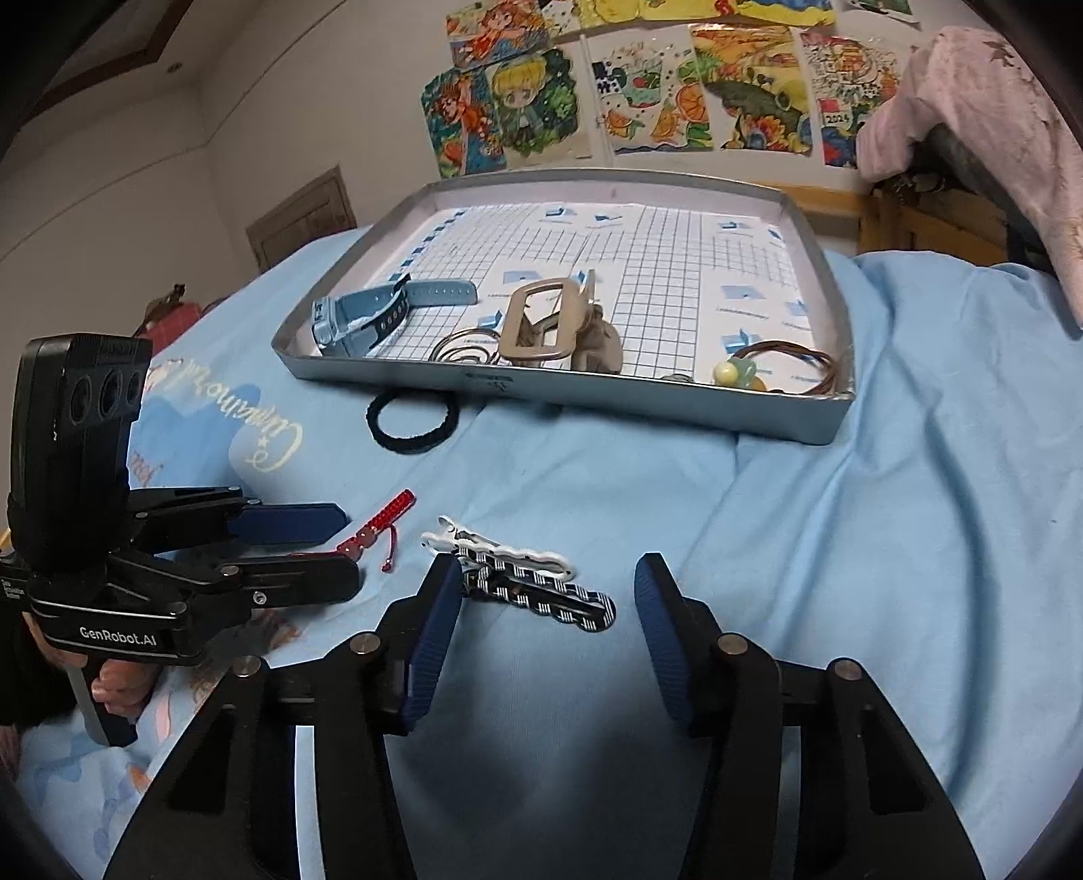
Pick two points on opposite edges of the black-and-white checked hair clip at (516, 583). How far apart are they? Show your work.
Actual size ≈ 1.8 cm
Edges: (510, 604), (529, 549)
Size in the image = √((529 − 510)² + (604 − 549)²) = 58 px
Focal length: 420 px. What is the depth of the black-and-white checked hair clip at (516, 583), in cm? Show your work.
Depth = focal length × actual size / size in the image = 420 × 1.8 / 58 = 13.0 cm
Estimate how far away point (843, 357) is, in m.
0.152
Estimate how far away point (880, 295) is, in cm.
20.9
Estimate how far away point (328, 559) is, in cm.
13.0
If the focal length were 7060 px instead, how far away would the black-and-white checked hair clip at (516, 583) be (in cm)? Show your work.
Depth = focal length × actual size / size in the image = 7060 × 1.8 / 58 = 219.1 cm
